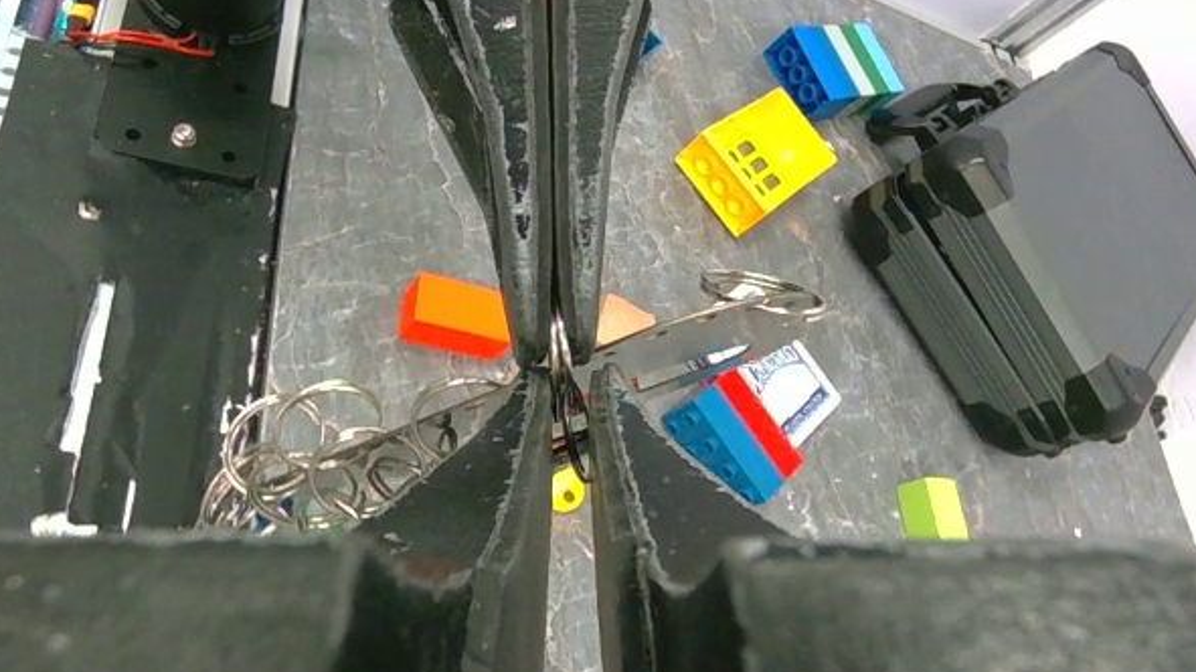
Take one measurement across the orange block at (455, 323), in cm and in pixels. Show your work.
Actual size ~ 3.2 cm
Opposite edges: (450, 349), (465, 282)
Apparent size = sqrt((465 - 450)**2 + (349 - 282)**2) = 69 px
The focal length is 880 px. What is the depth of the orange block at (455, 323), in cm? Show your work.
Distance from the camera = focal length * actual size / apparent size = 880 * 3.2 / 69 = 40.8 cm
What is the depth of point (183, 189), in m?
0.390
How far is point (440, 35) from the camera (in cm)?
15.7
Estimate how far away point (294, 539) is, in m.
0.035
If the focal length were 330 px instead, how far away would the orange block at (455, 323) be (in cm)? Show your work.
Distance from the camera = focal length * actual size / apparent size = 330 * 3.2 / 69 = 15.3 cm
